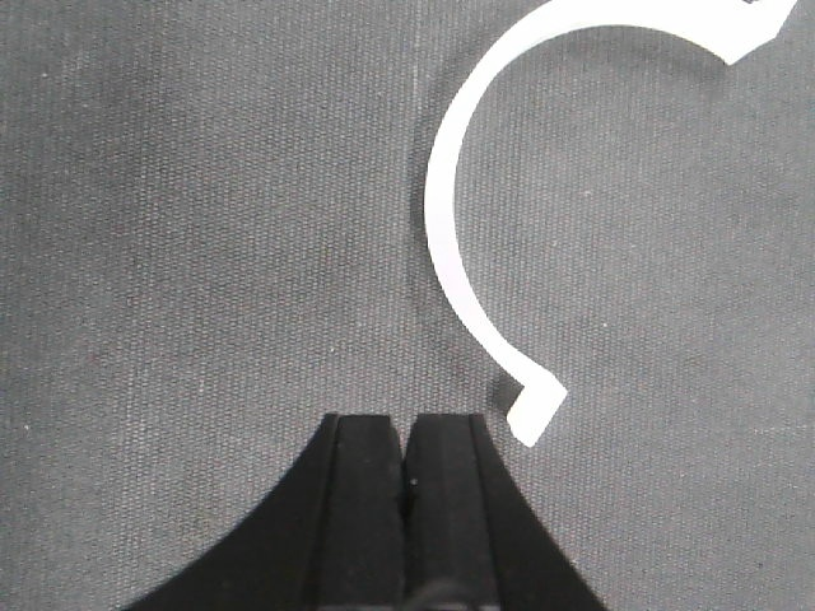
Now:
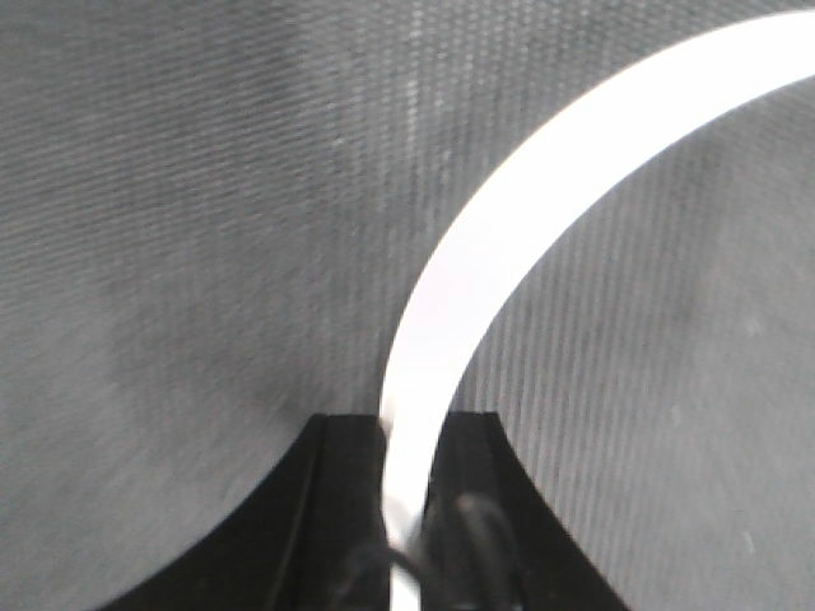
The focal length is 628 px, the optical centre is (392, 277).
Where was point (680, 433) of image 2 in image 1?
[573, 239]
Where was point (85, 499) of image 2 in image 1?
[242, 275]
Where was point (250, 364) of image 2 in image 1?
[345, 193]
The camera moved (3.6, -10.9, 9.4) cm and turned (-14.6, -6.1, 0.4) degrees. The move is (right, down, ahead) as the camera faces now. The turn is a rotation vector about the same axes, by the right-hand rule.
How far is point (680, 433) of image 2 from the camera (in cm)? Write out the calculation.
Same point in image 1: (573, 239)
Lens distortion: small
With the camera's turn undone = (573, 239) rotated by (14.6, 6.1, -0.4) degrees = (659, 65)
Parallax in y = 65 − 433 = -368 px
Pixels from centre = 65 − 277 = -212 px
Depth = (focal length × move down − pixels from centre × move ahead) ÷ parallax = (628 × (-10.9) − (-212) × 9.4) ÷ (-368) = (-6845.2 − (-1992.8)) ÷ (-368) = -4852.4 ÷ (-368) = 13.2 cm
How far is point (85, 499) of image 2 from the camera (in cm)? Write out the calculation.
Same point in image 1: (242, 275)
Lens distortion: small
With the camera's turn undone = (242, 275) rotated by (14.6, 6.1, -0.4) degrees = (307, 114)
Parallax in y = 114 − 499 = -385 px
Pixels from centre = 114 − 277 = -163 px
Depth = (focal length × move down − pixels from centre × move ahead) ÷ parallax = (628 × (-10.9) − (-163) × 9.4) ÷ (-385) = (-6845.2 − (-1532.2)) ÷ (-385) = -5313 ÷ (-385) = 13.8 cm
